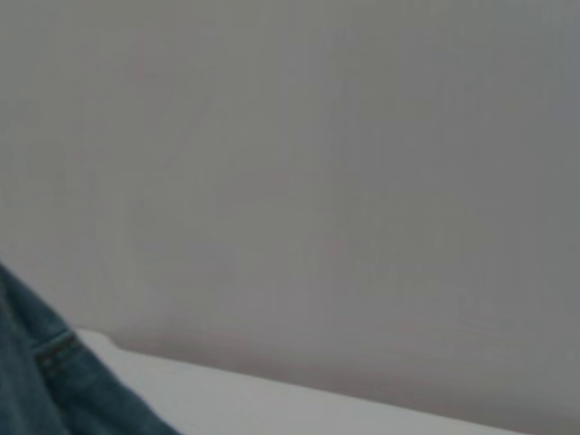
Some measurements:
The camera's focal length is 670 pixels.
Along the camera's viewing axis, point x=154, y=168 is 51.4 cm out.
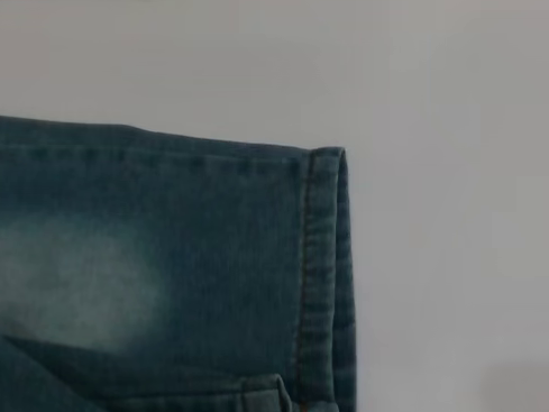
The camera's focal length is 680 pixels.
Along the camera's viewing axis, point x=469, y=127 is 39.9 cm out.
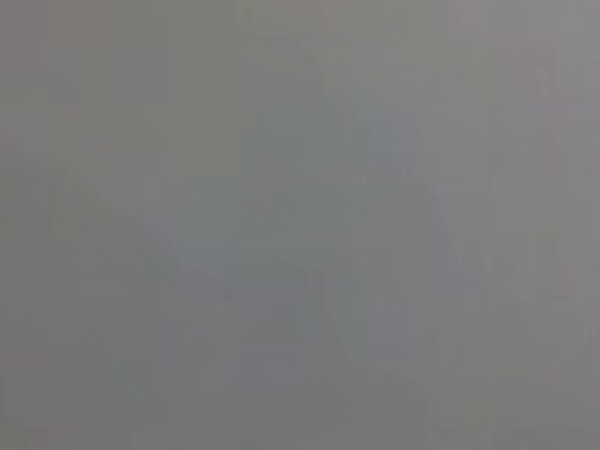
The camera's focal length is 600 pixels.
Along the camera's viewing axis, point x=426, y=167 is 11.7 cm out.
